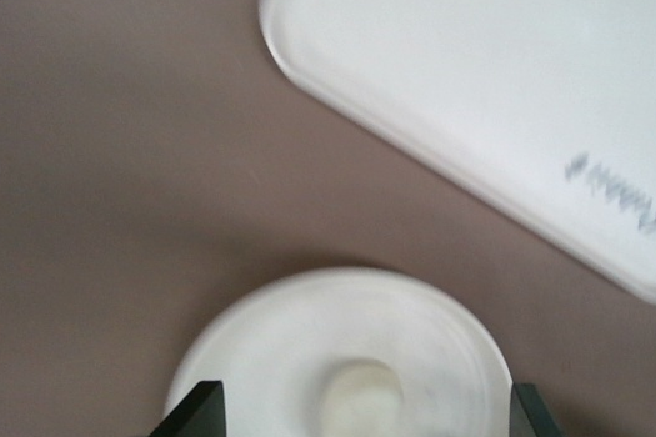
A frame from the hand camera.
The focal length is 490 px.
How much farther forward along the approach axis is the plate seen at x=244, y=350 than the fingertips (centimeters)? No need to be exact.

about 10 centimeters

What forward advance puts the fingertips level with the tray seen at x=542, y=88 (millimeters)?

about 116 millimeters

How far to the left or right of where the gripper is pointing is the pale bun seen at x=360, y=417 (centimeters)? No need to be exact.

left by 1 centimeter

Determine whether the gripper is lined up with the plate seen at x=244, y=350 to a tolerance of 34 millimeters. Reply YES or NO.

NO

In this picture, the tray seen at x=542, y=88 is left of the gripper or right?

right

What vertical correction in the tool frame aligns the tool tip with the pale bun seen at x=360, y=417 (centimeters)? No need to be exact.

down by 6 centimeters

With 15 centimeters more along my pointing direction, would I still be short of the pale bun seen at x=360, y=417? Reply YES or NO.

NO

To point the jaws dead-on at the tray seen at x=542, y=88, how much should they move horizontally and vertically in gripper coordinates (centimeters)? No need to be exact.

right by 9 centimeters and up by 13 centimeters

